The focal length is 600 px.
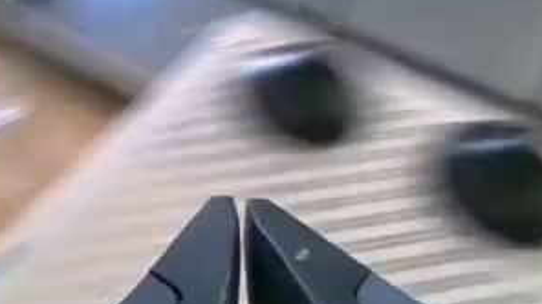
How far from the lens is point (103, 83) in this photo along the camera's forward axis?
49.8cm

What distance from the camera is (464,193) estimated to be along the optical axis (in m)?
0.271

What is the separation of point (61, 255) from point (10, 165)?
24.8 cm

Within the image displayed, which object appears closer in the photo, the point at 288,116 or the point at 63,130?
the point at 288,116

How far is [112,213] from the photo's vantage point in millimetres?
243

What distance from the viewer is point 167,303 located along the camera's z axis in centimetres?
6.6

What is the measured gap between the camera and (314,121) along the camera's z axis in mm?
285

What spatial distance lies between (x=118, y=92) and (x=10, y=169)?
111 mm

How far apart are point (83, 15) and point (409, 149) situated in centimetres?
182.1

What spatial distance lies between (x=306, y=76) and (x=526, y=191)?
0.351ft

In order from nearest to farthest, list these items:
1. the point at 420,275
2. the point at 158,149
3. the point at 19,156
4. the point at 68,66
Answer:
the point at 420,275, the point at 158,149, the point at 19,156, the point at 68,66

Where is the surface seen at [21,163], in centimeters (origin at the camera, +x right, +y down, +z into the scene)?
(-19.6, 1.0, 44.4)

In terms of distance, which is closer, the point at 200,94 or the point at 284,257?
the point at 284,257

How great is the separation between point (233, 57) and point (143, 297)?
0.262 metres

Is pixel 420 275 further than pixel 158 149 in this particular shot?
No

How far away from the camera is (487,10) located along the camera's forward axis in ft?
7.233

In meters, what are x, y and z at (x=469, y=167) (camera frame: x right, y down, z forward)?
(0.085, 0.006, 0.273)

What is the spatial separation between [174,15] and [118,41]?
0.754ft

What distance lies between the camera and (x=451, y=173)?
27.7 centimetres

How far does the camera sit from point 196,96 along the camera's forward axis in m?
0.297

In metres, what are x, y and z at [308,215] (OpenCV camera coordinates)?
(0.015, 0.026, 0.257)

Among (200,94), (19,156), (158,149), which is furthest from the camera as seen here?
(19,156)

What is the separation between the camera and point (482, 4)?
7.304 feet
